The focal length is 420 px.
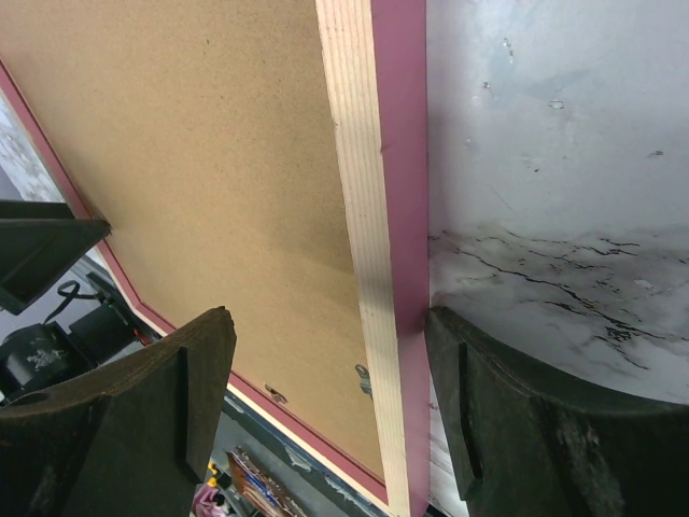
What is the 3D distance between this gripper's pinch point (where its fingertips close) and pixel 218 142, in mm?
86

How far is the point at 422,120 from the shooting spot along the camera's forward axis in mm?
109

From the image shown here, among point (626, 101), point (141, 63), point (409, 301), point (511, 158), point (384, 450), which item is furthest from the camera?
point (384, 450)

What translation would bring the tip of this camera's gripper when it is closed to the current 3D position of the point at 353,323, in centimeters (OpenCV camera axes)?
(0.9, 0.7, 3.1)

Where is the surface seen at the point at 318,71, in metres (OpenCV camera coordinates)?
(-0.008, -0.054, 0.120)

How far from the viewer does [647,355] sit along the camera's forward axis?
10.7cm

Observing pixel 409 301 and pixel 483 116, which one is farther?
pixel 409 301

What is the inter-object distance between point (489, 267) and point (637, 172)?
47 millimetres

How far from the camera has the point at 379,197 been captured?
0.112 metres

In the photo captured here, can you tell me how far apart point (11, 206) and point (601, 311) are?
1.384 feet

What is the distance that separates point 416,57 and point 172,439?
0.106 metres

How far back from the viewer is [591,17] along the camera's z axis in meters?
0.077

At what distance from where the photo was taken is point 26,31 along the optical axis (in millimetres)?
238

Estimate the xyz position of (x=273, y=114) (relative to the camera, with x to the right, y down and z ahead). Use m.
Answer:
(-0.025, -0.049, 0.142)

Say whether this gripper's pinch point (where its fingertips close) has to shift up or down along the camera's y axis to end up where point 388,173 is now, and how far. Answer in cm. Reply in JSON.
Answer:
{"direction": "up", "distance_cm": 4.2}

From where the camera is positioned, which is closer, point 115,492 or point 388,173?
point 115,492

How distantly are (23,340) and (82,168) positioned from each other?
27.8cm

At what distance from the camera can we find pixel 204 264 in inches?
9.99

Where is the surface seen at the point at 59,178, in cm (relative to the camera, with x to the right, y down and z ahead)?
(-23.7, -6.8, 34.4)

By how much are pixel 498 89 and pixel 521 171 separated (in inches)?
0.79

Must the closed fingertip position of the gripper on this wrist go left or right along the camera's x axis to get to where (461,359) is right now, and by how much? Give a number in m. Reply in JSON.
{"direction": "right", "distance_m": 0.036}

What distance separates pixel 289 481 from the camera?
483 mm

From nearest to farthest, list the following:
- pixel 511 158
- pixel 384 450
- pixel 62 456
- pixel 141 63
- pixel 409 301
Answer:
pixel 62 456, pixel 511 158, pixel 409 301, pixel 141 63, pixel 384 450

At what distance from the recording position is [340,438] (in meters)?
0.265

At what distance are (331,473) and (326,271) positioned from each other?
0.822 feet

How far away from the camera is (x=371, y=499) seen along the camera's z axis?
262 millimetres

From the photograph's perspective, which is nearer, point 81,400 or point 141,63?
point 81,400
